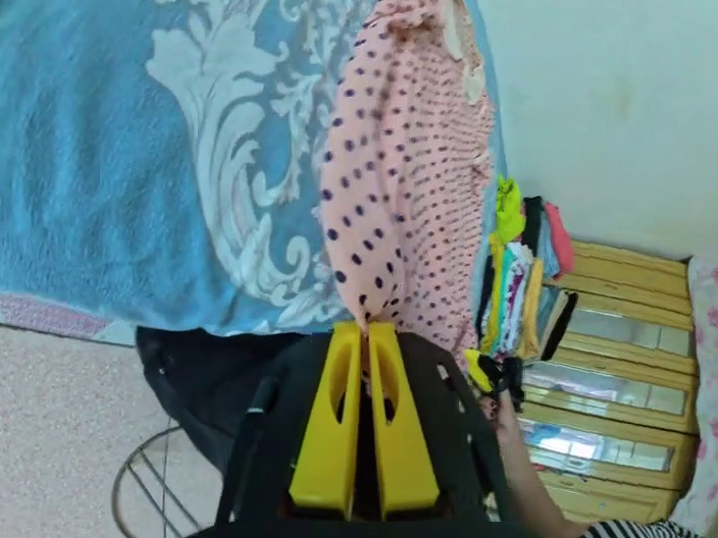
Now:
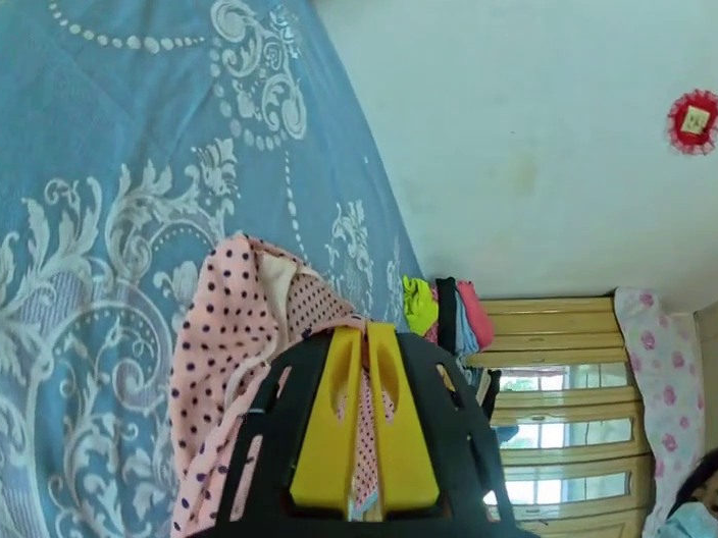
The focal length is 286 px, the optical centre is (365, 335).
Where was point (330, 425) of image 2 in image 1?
moved
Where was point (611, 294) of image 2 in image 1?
[686, 262]
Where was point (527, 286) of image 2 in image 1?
[608, 231]
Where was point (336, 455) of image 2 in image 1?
moved
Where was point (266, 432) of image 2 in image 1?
on the gripper
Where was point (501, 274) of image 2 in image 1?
[585, 210]
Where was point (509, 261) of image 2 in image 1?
[596, 195]
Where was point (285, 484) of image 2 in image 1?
on the gripper
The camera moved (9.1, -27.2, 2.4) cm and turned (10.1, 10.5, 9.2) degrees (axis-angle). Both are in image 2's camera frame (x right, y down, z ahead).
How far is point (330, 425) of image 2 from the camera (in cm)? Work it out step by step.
Match in image 1: it moved, so can't triangulate
Estimated depth ≈ 7.9 cm
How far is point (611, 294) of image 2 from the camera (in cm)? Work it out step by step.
Match in image 1: (686, 262)
Lens distortion: too large to triangulate
Estimated depth ≈ 153.1 cm
